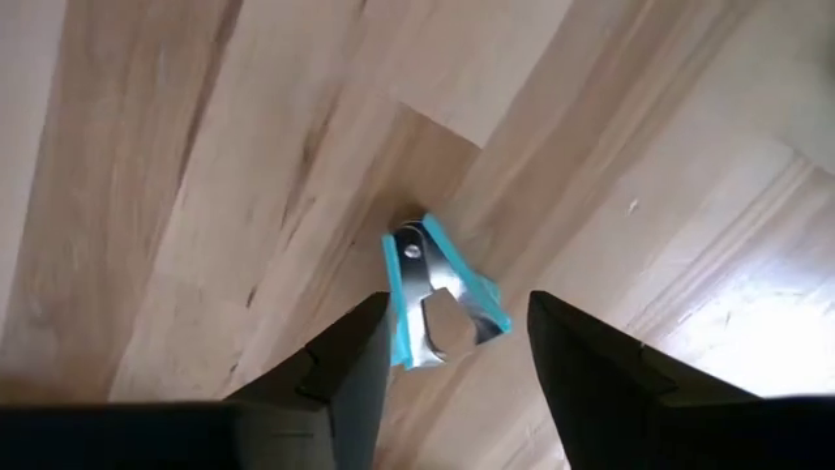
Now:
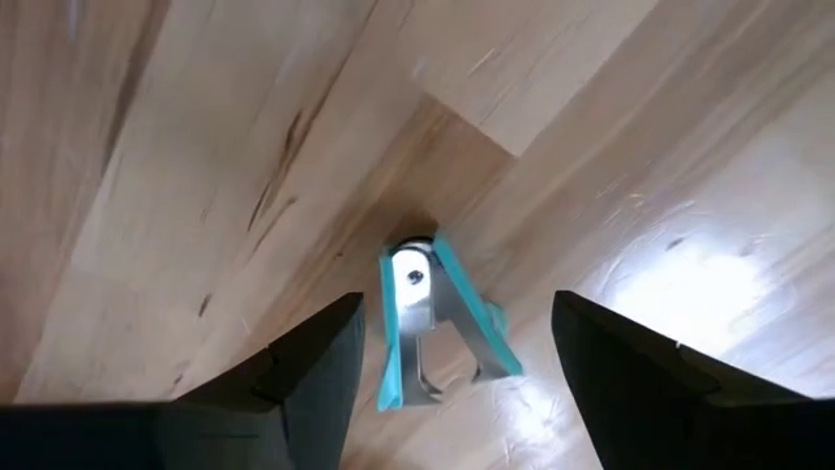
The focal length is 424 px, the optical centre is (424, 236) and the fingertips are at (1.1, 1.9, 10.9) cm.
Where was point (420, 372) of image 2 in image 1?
[427, 334]
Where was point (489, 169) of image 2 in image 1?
[460, 159]
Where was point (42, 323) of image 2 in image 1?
[133, 323]
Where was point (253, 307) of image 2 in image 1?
[289, 296]
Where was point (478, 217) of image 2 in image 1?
[458, 201]
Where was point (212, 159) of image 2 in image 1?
[253, 175]
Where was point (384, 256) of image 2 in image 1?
[386, 237]
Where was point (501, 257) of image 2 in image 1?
[485, 236]
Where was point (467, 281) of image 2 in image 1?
[459, 258]
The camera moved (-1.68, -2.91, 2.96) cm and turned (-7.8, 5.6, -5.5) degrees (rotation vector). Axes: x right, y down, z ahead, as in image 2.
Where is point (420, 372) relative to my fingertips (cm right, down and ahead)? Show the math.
Match in image 1: (427, 334)
Lens distortion: small
With the camera's turn undone = (427, 334) rotated by (7.8, -5.6, 5.5) degrees = (379, 273)
Disparity in y = 273 - 372 = -99 px
Pixels from centre = 273 - 236 = 37 px
Depth = (focal length * move down - pixels from centre * move ahead) / disparity = (424 * (-2.91) - 37 * 2.96) / (-99) = (-1233.84 - 109.52) / (-99) = -1343.36 / (-99) = 13.6 cm
Right of the camera = (x - centre x) * depth / focal length = (420 - 424) * 13.6 / 424 = -0.1 cm
Down from the camera = (y - centre y) * depth / focal length = (372 - 236) * 13.6 / 424 = 4.4 cm
Offset = (right, down, depth) - fingertips = (-0.1, 4.4, 13.6) - (1.1, 1.9, 10.9) = (-1.2, 2.5, 2.7) cm
Between the fingers? no
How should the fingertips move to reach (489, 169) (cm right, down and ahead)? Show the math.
Match in image 1: (460, 159)
Lens distortion: small
With the camera's turn undone = (460, 159) rotated by (7.8, -5.6, 5.5) degrees = (429, 100)
Disparity in y = 100 - 169 = -69 px
Pixels from centre = 100 - 236 = -136 px
Depth = (focal length * move down - pixels from centre * move ahead) / disparity = (424 * (-2.91) - (-136) * 2.96) / (-69) = (-1233.84 - (-402.56)) / (-69) = -831.28 / (-69) = 12.0 cm
Right of the camera = (x - centre x) * depth / focal length = (489 - 424) * 12.0 / 424 = 1.8 cm
Down from the camera = (y - centre y) * depth / focal length = (169 - 236) * 12.0 / 424 = -1.9 cm
Offset = (right, down, depth) - fingertips = (1.8, -1.9, 12.0) - (1.1, 1.9, 10.9) = (0.7, -3.8, 1.1) cm
Between the fingers? no
